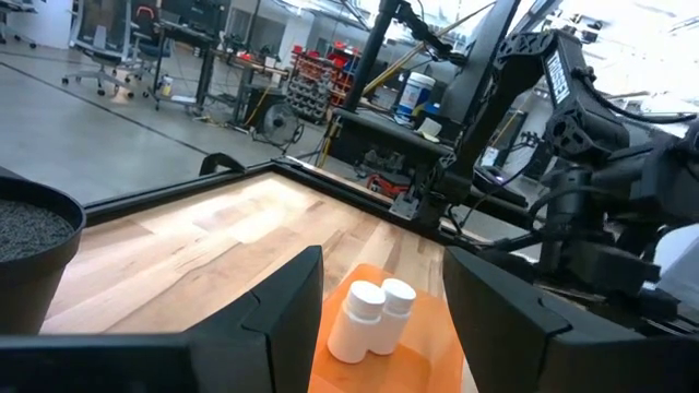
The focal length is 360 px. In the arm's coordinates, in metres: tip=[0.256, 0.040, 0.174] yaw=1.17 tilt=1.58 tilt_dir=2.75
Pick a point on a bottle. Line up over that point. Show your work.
Bottle: at (357, 320)
Where the gripper would land: below the picture
Error right in the picture ≈ 0.045 m
Error up in the picture ≈ 0.172 m
Picture right, in the arm's axes = (cos(yaw), sin(yaw)) = (cos(1.17), sin(1.17)) = (0.390, 0.921)
Picture up, in the arm's axes = (-sin(yaw), cos(yaw)) = (-0.921, 0.390)
Move = error right × picture right + error up × picture up = 0.045 × (0.390, 0.921) + 0.172 × (-0.921, 0.390) = (-0.141, 0.109) m
Goal = tip + move = (0.256, 0.040) + (-0.141, 0.109) = (0.115, 0.149) m
Length of the move = √((-0.141)² + 0.109²) = 0.178 m
Lined up before moving (within 0.02 m)? 0.178 ≥ 0.02, so no
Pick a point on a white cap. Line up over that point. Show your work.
White cap: at (399, 290)
Where the gripper would land: below the picture
Error right in the picture ≈ 0.083 m
Error up in the picture ≈ 0.209 m
Picture right, in the arm's axes = (cos(yaw), sin(yaw)) = (cos(1.17), sin(1.17)) = (0.390, 0.921)
Picture up, in the arm's axes = (-sin(yaw), cos(yaw)) = (-0.921, 0.390)
Move = error right × picture right + error up × picture up = 0.083 × (0.390, 0.921) + 0.209 × (-0.921, 0.390) = (-0.160, 0.158) m
Goal = tip + move = (0.256, 0.040) + (-0.160, 0.158) = (0.096, 0.198) m
Length of the move = √((-0.160)² + 0.158²) = 0.225 m
Lined up before moving (within 0.02 m)? 0.225 ≥ 0.02, so no
